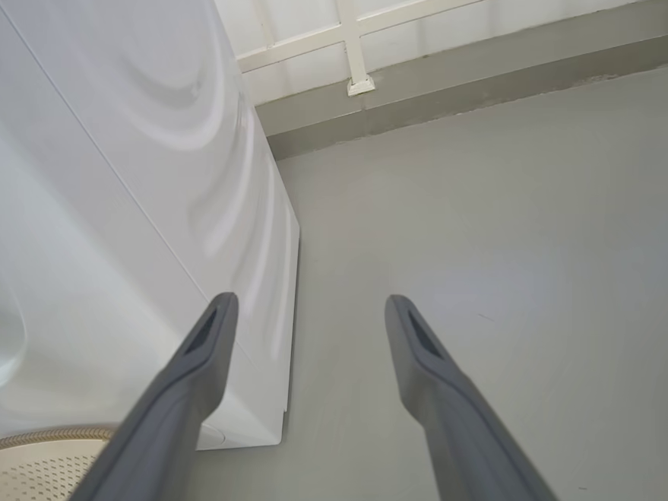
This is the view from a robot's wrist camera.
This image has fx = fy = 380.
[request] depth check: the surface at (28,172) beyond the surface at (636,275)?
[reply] No.
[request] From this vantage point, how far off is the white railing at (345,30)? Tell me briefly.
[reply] Estimated at 73.9 centimetres.
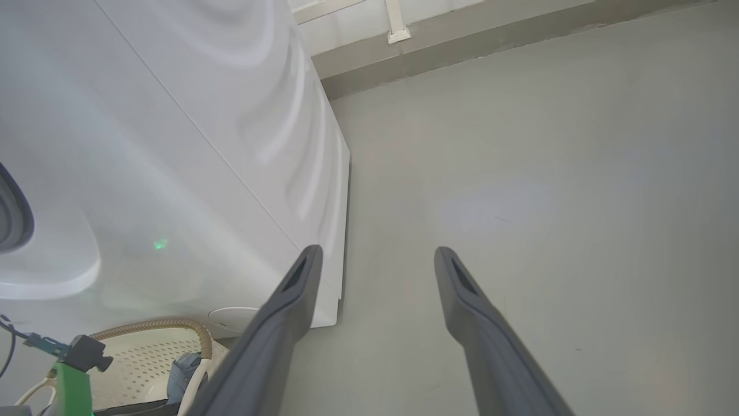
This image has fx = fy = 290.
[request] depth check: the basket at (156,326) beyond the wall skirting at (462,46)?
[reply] No.
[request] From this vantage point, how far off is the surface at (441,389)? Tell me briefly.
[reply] Estimated at 30.4 centimetres.
